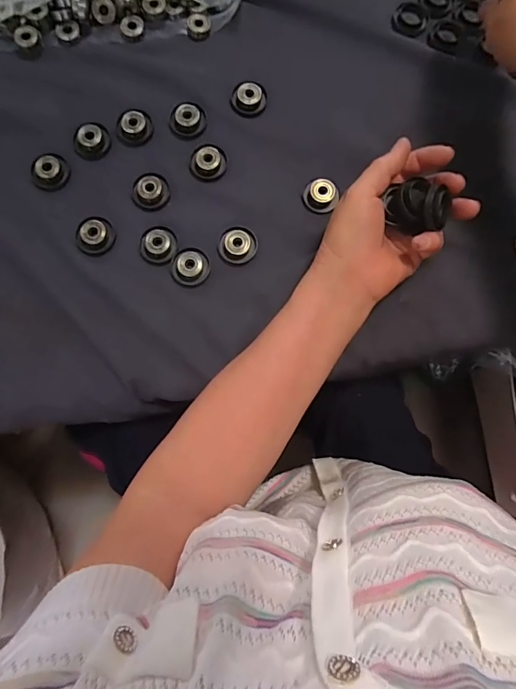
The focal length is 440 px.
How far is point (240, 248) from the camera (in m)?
0.368
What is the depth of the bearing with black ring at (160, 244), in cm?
37.4
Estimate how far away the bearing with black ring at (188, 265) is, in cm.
37.0
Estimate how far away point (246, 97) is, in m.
0.391
